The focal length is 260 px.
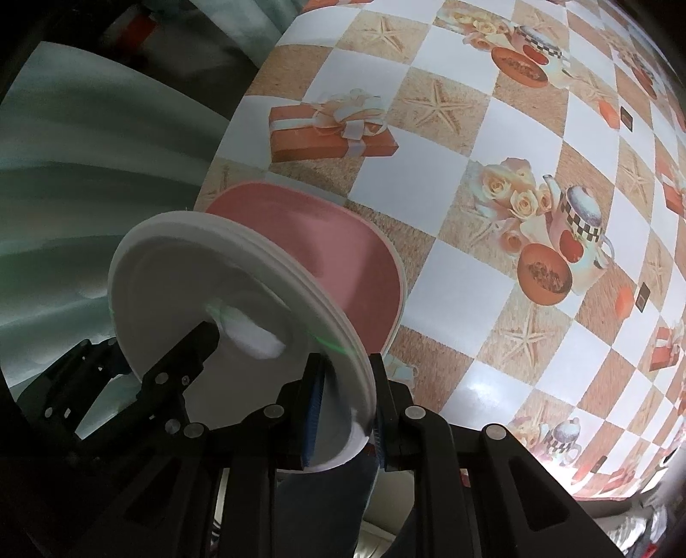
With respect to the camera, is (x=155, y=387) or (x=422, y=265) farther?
(x=422, y=265)

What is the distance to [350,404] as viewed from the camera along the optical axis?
3.77 inches

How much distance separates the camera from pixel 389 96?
151 millimetres

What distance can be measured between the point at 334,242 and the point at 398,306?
0.06 meters

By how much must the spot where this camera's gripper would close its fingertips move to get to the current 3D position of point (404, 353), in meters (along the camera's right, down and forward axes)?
(0.042, 0.008, 0.054)

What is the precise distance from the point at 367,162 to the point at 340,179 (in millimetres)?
22

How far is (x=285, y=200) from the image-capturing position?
0.15 meters

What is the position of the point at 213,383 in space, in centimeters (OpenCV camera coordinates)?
(-8.7, 6.0, 15.3)

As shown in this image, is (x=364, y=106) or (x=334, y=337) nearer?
(x=334, y=337)

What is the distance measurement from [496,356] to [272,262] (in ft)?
0.56

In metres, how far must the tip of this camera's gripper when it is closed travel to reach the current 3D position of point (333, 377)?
0.02

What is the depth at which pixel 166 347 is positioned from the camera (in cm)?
14.0

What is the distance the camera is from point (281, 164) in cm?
17.5

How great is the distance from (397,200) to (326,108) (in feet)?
0.29

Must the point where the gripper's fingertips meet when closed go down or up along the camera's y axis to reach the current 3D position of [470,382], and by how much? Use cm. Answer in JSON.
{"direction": "down", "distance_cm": 3.2}

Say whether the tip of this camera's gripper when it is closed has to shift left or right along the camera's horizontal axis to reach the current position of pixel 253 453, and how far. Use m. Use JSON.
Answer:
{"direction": "left", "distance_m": 0.025}

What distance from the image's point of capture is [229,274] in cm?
12.6

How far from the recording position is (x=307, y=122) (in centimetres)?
16.6

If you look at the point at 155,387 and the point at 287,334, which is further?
the point at 287,334

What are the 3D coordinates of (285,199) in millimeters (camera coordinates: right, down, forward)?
(-36, -56, 150)

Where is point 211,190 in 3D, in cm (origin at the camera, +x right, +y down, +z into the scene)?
(-11.2, -8.5, 19.1)

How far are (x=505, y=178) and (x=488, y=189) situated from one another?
0.67 inches

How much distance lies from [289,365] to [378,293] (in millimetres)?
68

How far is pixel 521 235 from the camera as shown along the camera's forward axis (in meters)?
0.15

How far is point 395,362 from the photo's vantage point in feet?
0.61
